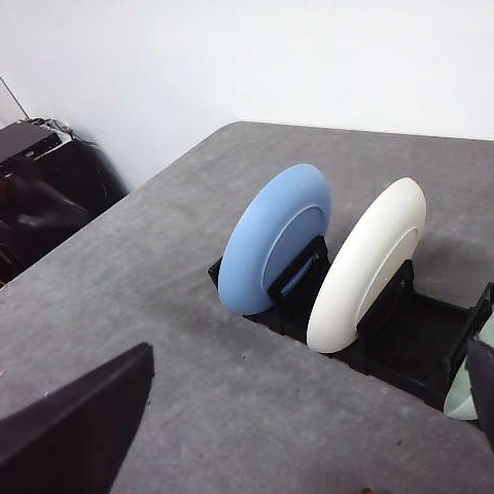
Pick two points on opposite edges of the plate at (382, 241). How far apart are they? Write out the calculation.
True size ≈ 18.7 cm
Edge pixels: (311, 348), (419, 186)
Size in pixels = √((419 − 311)² + (348 − 186)²) = 195 px
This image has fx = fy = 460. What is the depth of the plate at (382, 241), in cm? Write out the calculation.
Distance = focal length × true size ÷ size in pixels = 460 × 18.7 ÷ 195 = 44.1 cm
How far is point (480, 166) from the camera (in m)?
0.733
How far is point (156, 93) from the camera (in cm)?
127.7
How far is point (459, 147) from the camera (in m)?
0.791
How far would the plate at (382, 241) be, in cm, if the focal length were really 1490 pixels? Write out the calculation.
Distance = focal length × true size ÷ size in pixels = 1490 × 18.7 ÷ 195 = 142.9 cm
